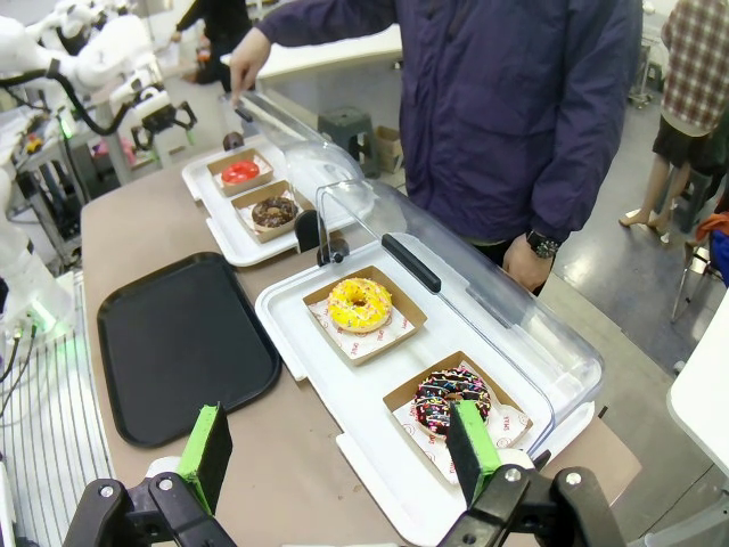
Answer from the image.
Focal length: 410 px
I want to know how far the surface at [647, 65] is from the camera. Measure in mm.
approximately 3453 mm
The surface at [394, 392] or the surface at [100, 313]: which one is farther away from the camera?
the surface at [100, 313]
Given the surface at [174, 356] and the surface at [283, 217], return the one farther from the camera.
the surface at [283, 217]
Check which of the surface at [570, 422] and the surface at [155, 22] is farther from the camera.
the surface at [155, 22]
Estimate the true distance between the surface at [394, 392] and the surface at [155, 22]. Measure in mm.
approximately 2801 mm
If you stretched a string from the surface at [100, 313] straight to the surface at [570, 422], how long would it be? Measure in mm.
approximately 769 mm
